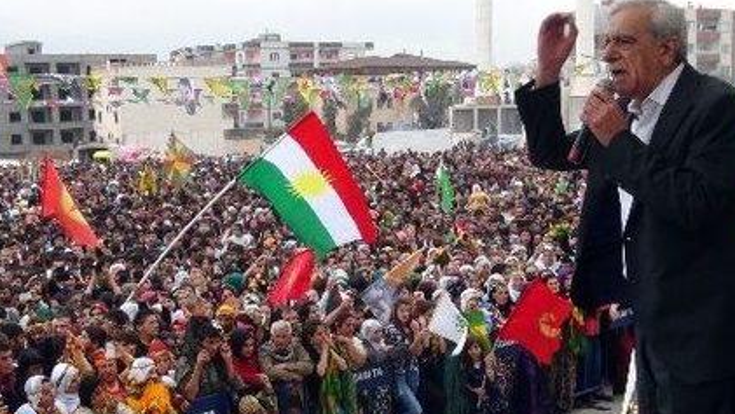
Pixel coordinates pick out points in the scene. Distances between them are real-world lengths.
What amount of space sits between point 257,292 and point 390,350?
13.6 feet

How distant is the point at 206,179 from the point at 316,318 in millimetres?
26015

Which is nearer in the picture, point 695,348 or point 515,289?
point 695,348

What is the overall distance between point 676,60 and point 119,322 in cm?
825

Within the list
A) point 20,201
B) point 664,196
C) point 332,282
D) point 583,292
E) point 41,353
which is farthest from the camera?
point 20,201

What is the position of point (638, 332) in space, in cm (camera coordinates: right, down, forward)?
(60, 28, 264)

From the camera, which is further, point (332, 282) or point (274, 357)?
point (332, 282)

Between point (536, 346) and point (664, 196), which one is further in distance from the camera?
point (536, 346)

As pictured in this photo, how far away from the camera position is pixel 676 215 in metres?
2.35

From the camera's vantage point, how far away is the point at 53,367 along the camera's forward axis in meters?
8.95

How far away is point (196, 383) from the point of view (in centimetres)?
849

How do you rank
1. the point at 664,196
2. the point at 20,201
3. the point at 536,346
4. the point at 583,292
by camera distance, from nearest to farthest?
the point at 664,196, the point at 583,292, the point at 536,346, the point at 20,201

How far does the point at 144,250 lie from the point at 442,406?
29.2 feet

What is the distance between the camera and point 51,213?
15.2 metres

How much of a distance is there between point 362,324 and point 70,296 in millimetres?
4539

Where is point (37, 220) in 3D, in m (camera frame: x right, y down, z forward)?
(-6.49, 0.28, 23.26)

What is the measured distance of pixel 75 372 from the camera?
26.1 ft

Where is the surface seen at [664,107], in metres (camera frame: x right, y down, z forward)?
(0.62, -0.21, 2.50)

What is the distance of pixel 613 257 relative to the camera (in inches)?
108

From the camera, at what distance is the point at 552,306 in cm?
1073

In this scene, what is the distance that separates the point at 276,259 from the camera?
1648 centimetres

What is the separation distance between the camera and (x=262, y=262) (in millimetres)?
15420

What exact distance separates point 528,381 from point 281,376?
3289 millimetres
